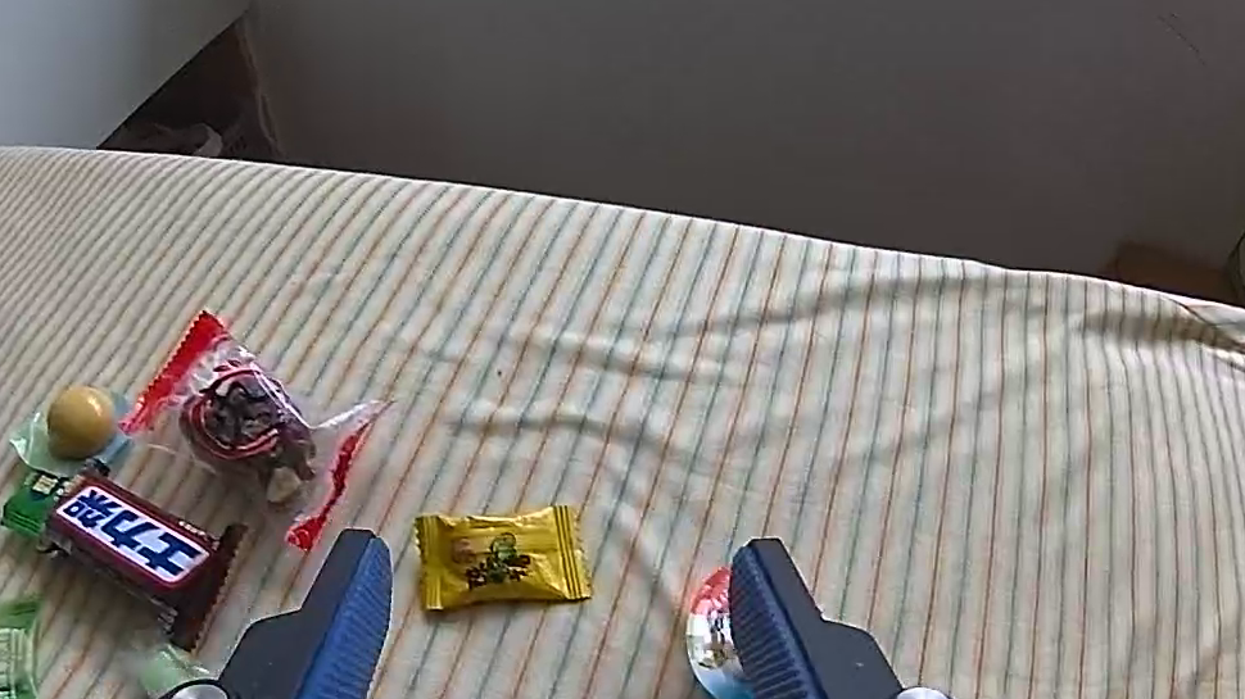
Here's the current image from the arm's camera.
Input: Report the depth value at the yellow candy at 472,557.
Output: 215 millimetres.
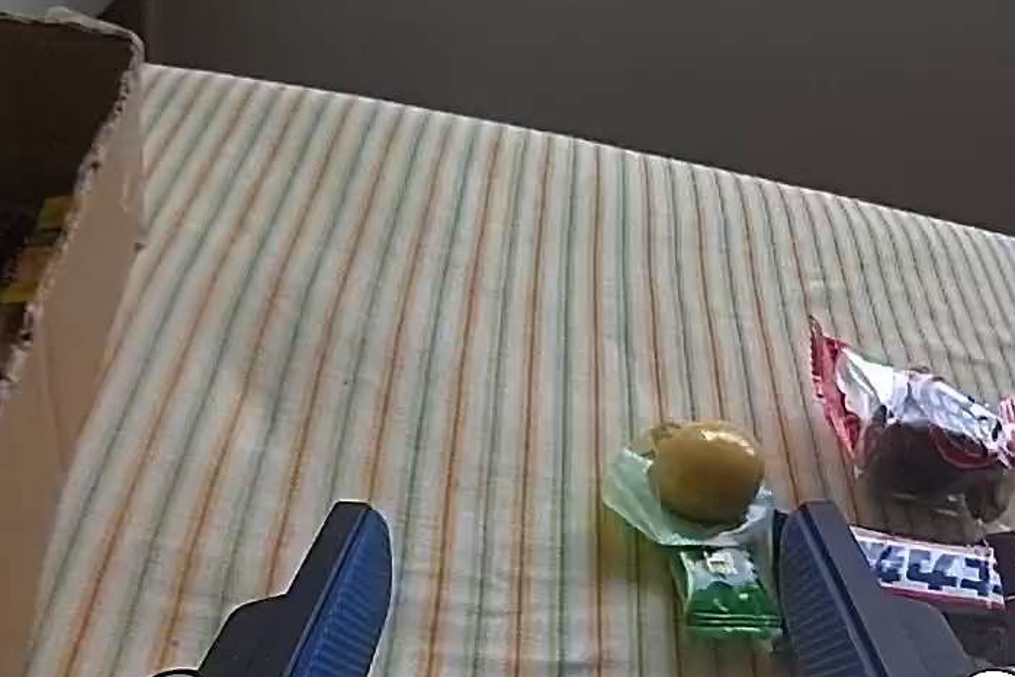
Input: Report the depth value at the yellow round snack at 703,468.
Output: 217 millimetres.
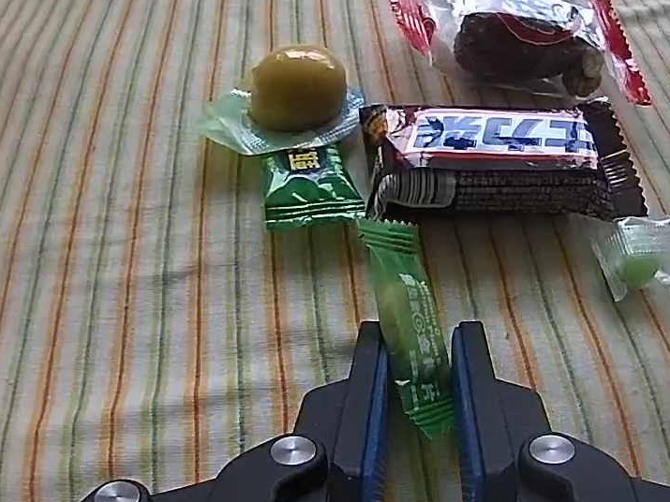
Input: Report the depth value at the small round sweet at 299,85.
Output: 156 millimetres.
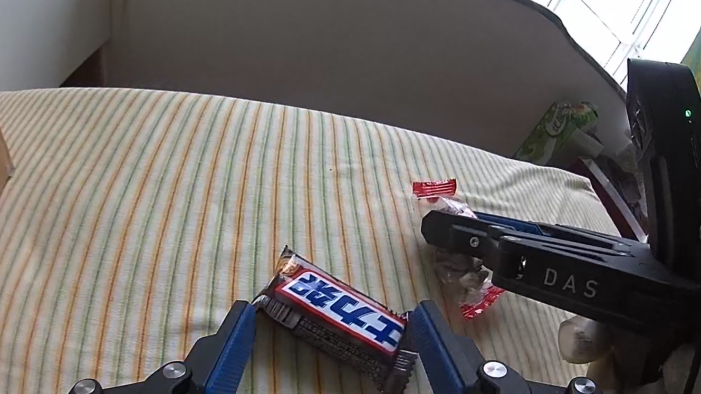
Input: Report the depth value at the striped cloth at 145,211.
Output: 146 millimetres.
